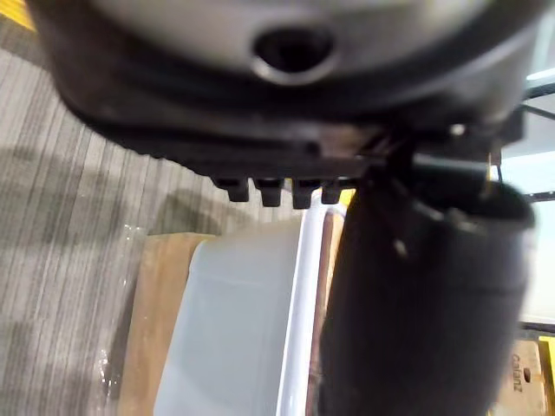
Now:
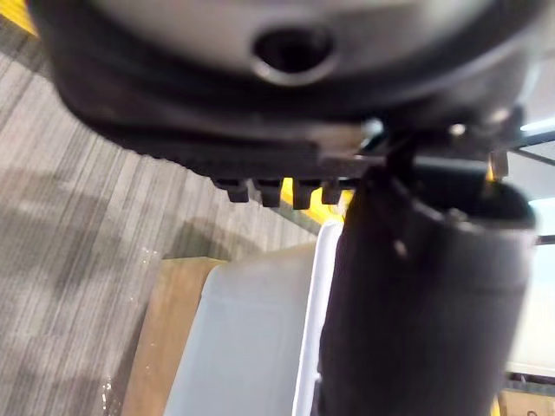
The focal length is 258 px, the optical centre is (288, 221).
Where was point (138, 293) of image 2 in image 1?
[125, 270]
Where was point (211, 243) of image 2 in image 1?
[198, 215]
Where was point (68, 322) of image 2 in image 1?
[53, 305]
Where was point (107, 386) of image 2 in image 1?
[104, 361]
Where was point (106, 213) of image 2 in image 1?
[79, 190]
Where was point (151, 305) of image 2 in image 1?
[139, 282]
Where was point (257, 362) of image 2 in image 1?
[245, 339]
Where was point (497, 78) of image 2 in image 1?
on the gripper
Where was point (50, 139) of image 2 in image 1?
[6, 111]
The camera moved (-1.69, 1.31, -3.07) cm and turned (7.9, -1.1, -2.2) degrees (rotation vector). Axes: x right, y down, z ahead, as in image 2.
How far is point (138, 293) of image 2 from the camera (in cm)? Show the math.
Same point in image 1: (125, 270)
Lens distortion: small
With the camera's turn undone = (125, 270) rotated by (-7.9, 1.1, 2.2) degrees = (124, 301)
Shift in x = 124 - 138 = -14 px
Pixels from centre = 124 - 288 = -164 px
Depth = (focal length * move right - pixels from centre * move ahead) / shift = (258 * (-1.69) - (-164) * (-3.07)) / (-14) = (-436.02 - 503.48) / (-14) = -939.5 / (-14) = 67.1 cm
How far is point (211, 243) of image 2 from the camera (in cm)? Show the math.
Same point in image 1: (198, 215)
Lens distortion: small
With the camera's turn undone = (198, 215) rotated by (-7.9, 1.1, 2.2) degrees = (203, 247)
Shift in x = 203 - 211 = -8 px, too small to triangulate
Depth by eye ~ 86.6 cm
